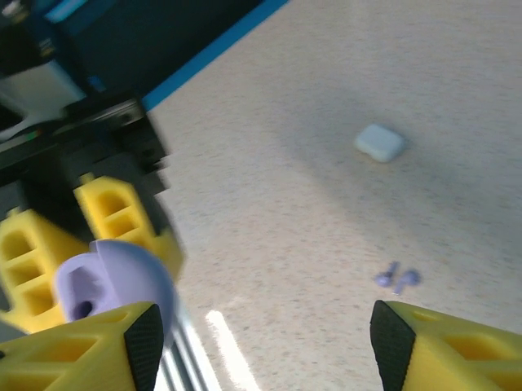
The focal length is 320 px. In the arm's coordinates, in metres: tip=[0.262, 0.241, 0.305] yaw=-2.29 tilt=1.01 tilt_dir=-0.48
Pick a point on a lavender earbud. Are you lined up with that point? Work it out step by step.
Lavender earbud: pixel (385, 278)
Where the gripper would land if it went straight down: (364, 358)
Offset right in the image ≈ 0.036 m
Offset up in the image ≈ 0.081 m
Image right, in the arm's axes = (cos(yaw), sin(yaw)) = (cos(-2.29), sin(-2.29)) = (-0.659, -0.752)
Image up, in the arm's axes = (-sin(yaw), cos(yaw)) = (0.752, -0.659)
Move = offset right × image right + offset up × image up = 0.036 × (-0.659, -0.752) + 0.081 × (0.752, -0.659) = (0.037, -0.080) m
Target = tip + move = (0.262, 0.241) + (0.037, -0.080) = (0.299, 0.161) m
Length of the move = √(0.037² + (-0.080)²) = 0.088 m
Lined up (within 0.02 m)? 0.088 ≥ 0.02, so no
